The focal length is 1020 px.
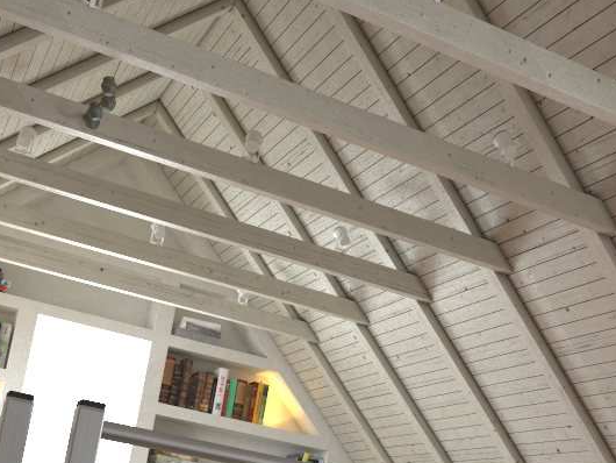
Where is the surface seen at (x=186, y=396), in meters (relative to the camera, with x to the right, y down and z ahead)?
(-0.67, 0.90, 5.63)

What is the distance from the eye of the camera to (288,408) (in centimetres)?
601

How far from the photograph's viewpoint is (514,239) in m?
3.71

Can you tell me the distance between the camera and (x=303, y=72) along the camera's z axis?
4.27 metres

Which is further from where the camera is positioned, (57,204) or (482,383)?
(57,204)

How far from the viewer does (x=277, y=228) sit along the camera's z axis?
513 cm

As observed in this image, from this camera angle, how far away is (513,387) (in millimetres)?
4178

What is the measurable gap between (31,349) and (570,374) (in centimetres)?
301

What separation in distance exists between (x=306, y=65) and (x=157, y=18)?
0.59m

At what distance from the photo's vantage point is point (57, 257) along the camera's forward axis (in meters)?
4.98

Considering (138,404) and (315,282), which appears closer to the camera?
(315,282)

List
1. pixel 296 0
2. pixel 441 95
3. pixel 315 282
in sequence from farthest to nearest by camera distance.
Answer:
pixel 315 282, pixel 296 0, pixel 441 95

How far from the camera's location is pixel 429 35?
2.40 m

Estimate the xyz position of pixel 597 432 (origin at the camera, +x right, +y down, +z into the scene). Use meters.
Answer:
(1.13, 0.77, 3.85)

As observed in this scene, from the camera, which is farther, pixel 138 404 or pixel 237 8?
pixel 138 404

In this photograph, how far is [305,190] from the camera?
354 cm

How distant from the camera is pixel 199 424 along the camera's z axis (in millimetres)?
5612

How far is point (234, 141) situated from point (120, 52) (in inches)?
86.3

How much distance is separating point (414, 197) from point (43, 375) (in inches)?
104

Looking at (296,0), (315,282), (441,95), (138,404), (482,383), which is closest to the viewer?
(441,95)

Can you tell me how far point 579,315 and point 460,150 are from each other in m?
0.91

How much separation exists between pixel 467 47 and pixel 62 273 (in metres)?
3.03

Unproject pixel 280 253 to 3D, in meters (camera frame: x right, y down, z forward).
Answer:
(-0.11, 0.09, 4.11)
